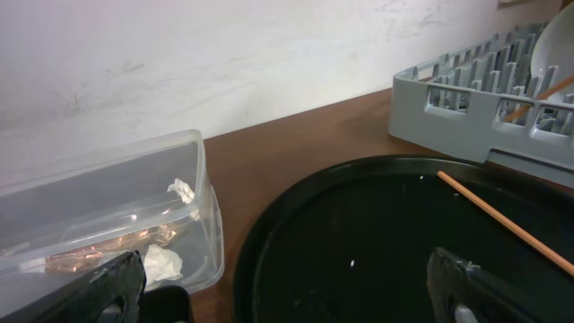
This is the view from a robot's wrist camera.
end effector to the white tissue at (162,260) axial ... 15cm
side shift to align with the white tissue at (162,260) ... 12cm to the left
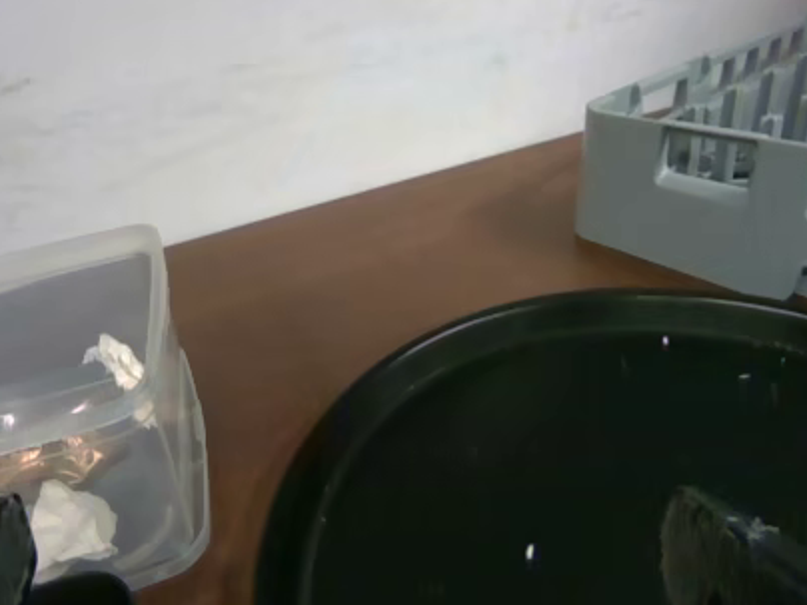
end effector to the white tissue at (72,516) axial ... 14cm
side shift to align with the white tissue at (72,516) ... 12cm to the left
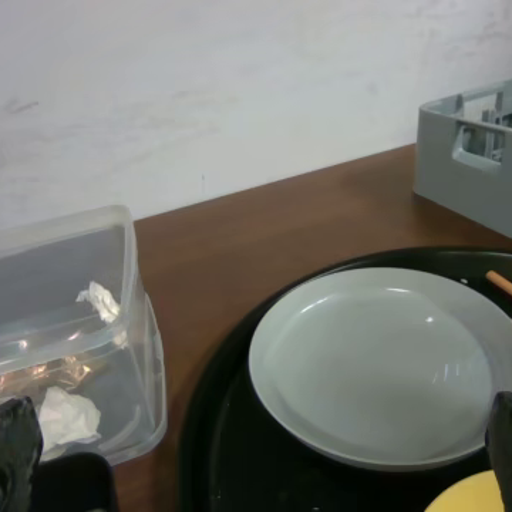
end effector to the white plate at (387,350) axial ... 21cm
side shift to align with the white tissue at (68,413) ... 12cm to the left
